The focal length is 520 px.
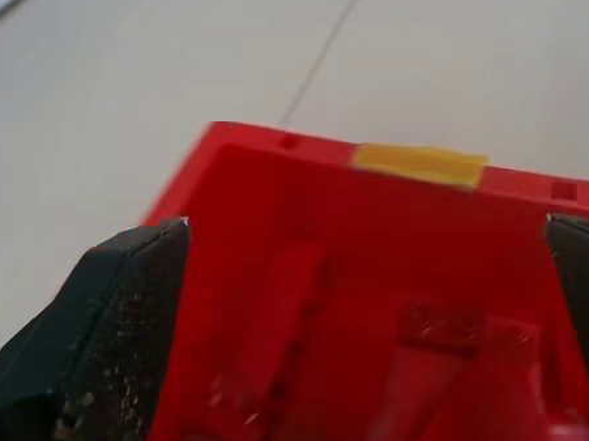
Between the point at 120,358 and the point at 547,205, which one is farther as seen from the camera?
the point at 547,205

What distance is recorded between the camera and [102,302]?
69mm

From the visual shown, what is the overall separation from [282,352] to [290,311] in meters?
0.015

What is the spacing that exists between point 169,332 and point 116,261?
0.019m

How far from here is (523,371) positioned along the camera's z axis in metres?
0.165

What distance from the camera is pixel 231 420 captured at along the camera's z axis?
0.177 meters

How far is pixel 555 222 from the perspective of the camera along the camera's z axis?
9.2 cm

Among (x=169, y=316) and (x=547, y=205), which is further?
(x=547, y=205)

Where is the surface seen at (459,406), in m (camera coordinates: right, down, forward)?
(0.053, 0.060, 0.166)

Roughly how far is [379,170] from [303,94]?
13.9 cm

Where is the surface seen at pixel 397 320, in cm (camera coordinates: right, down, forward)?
(3.8, 3.6, 18.9)

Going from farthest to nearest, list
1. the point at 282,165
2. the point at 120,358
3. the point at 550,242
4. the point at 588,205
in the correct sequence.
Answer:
the point at 282,165
the point at 588,205
the point at 550,242
the point at 120,358

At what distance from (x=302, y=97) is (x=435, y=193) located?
0.147 m

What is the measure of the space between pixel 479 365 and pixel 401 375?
0.086 feet

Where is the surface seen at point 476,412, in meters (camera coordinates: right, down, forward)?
(0.057, 0.061, 0.163)

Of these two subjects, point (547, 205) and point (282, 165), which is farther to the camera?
point (282, 165)

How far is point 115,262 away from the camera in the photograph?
7.6 centimetres

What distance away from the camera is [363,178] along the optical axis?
0.160 metres

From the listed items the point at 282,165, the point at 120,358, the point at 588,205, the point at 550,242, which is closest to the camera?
the point at 120,358

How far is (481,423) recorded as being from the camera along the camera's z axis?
16.1cm

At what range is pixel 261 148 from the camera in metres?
0.169

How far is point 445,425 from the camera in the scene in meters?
0.164
